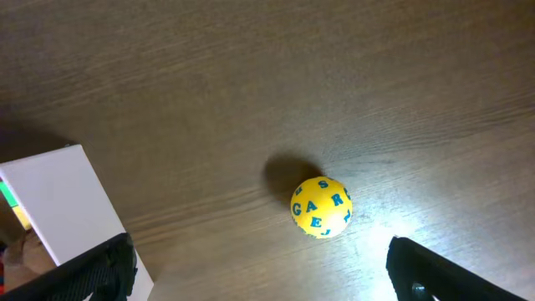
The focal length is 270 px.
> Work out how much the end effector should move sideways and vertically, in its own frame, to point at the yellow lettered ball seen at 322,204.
right by 5.5 centimeters / down by 8.8 centimeters
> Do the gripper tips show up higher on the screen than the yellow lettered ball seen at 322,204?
no
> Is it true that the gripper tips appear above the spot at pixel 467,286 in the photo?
yes
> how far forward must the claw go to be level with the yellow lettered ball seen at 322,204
14.8 centimeters
